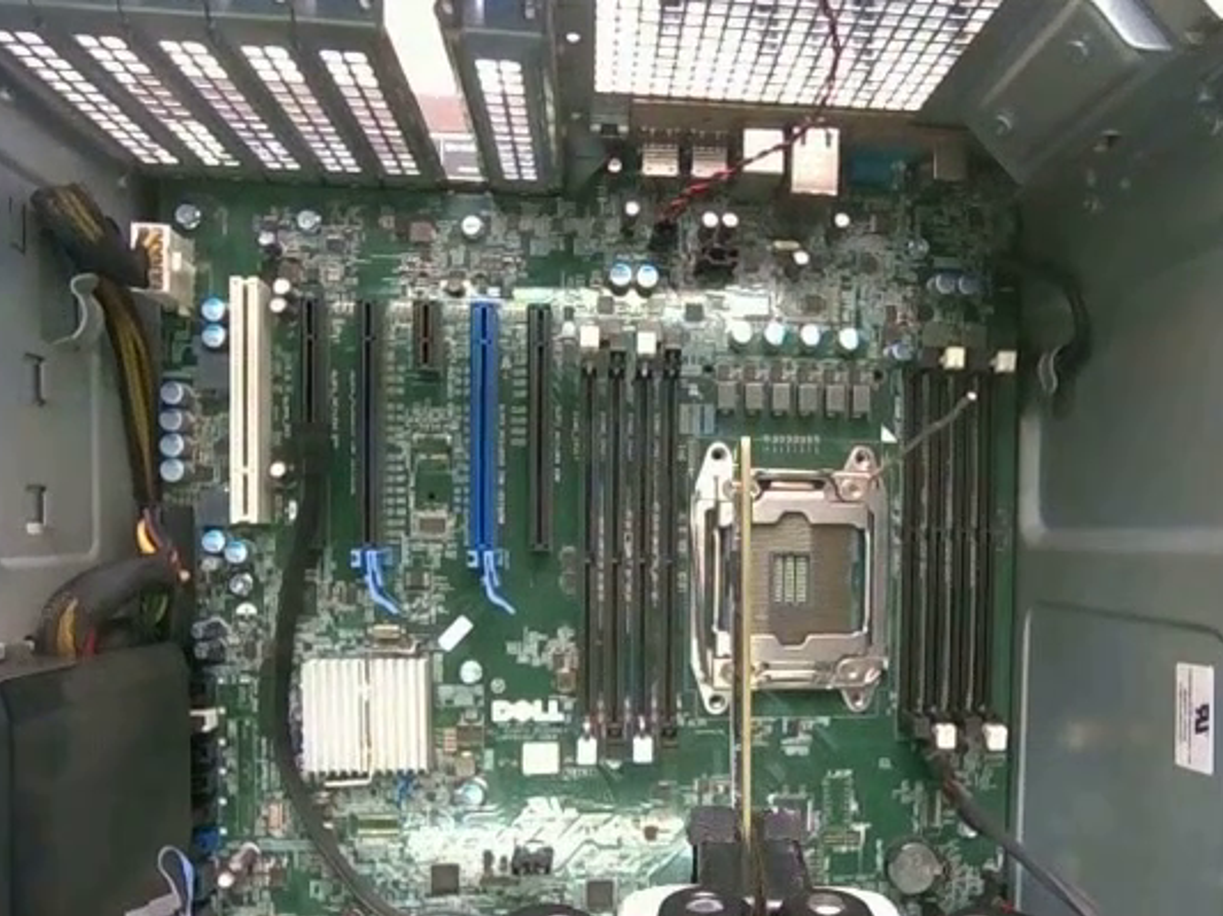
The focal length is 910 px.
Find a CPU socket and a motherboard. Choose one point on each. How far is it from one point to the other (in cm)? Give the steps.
CPU socket: pixel (815, 586), depth ≈ 35.0 cm
Motherboard: pixel (544, 377), depth ≈ 33.6 cm
Difference in the image plane ≈ 12.9 cm
Depth difference = 35.0 - 33.6 = 1.4 cm
Total distance = √(difference in the image plane² + depth difference²) = √(12.9² + 1.4²) = 13.0 cm
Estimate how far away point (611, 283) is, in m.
0.337
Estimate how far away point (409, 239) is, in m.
0.332
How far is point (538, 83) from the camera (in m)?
0.253
